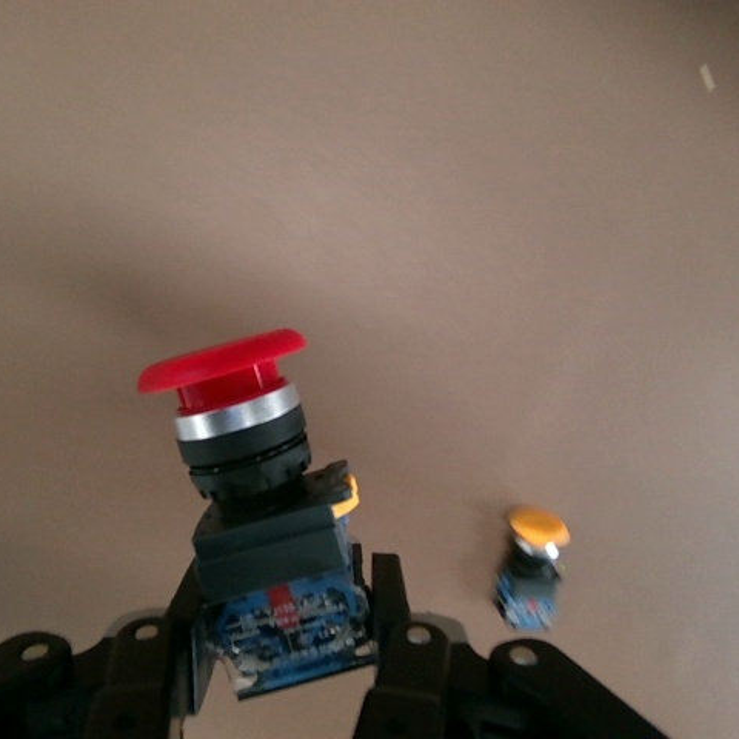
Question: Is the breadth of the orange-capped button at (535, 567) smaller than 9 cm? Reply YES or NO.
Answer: YES

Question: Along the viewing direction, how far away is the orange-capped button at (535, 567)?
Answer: The orange-capped button at (535, 567) sits about 42.0 cm away.

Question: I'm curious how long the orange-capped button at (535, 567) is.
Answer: Best guess, 8.7 cm.

